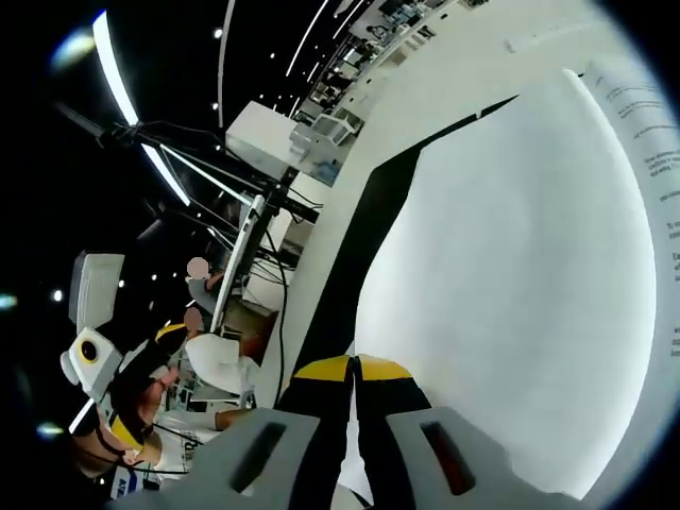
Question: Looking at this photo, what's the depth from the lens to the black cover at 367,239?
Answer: 22.0 cm

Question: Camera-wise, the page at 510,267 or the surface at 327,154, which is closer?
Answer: The page at 510,267

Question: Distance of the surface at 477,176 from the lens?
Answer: 11.6 cm

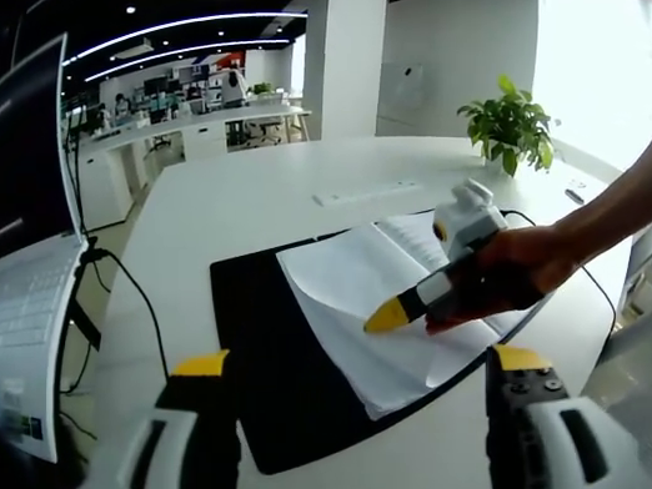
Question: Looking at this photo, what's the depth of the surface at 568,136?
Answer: 141.5 cm

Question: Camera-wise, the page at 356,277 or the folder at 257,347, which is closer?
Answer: The folder

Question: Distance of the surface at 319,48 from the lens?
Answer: 228.6 cm

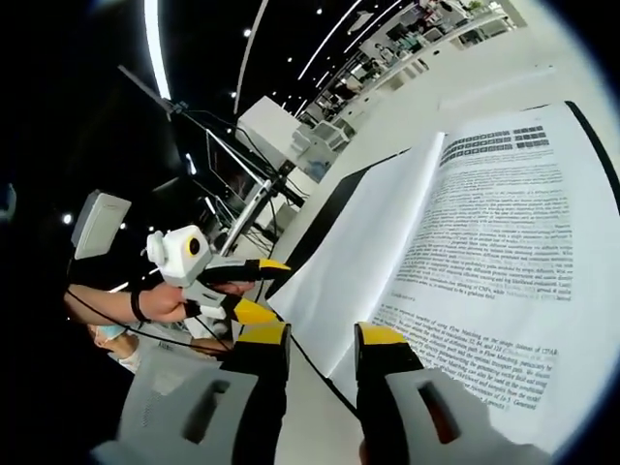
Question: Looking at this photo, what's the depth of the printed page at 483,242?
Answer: 9.9 cm

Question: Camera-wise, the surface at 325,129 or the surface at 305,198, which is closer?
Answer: The surface at 305,198

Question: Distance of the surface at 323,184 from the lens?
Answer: 60.5 cm

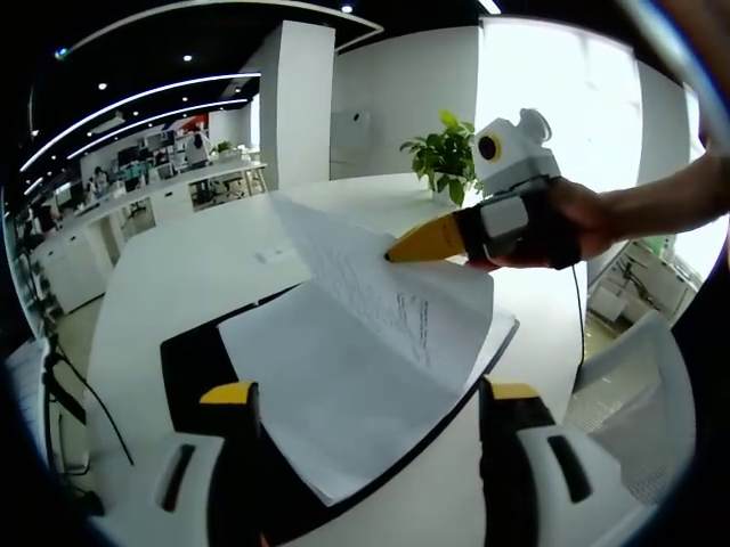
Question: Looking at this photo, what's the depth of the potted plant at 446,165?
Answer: 76.5 cm

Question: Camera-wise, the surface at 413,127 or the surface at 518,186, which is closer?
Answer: The surface at 518,186

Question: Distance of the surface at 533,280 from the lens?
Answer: 45.0 cm

